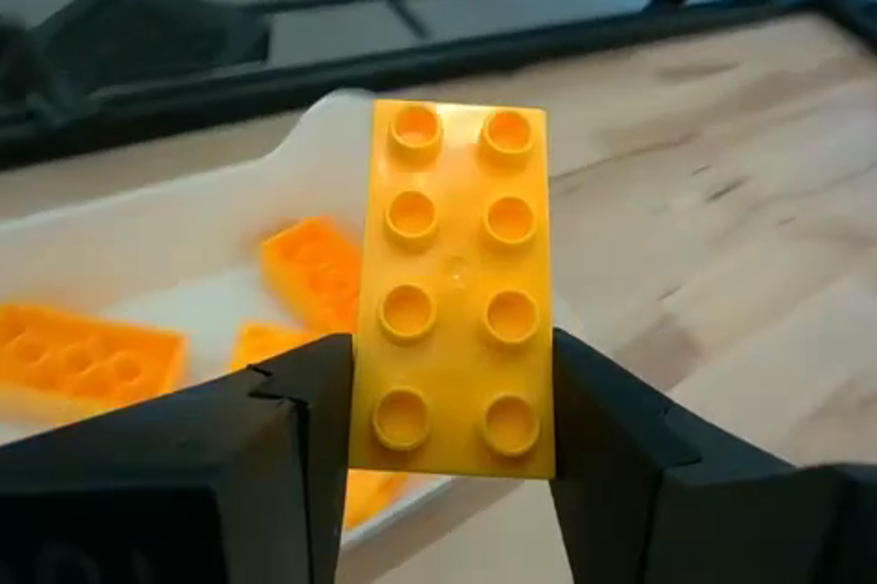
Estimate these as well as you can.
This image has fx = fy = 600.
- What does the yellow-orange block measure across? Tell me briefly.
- roughly 3.1 cm
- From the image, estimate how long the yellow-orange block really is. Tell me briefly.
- That's around 6.2 cm.
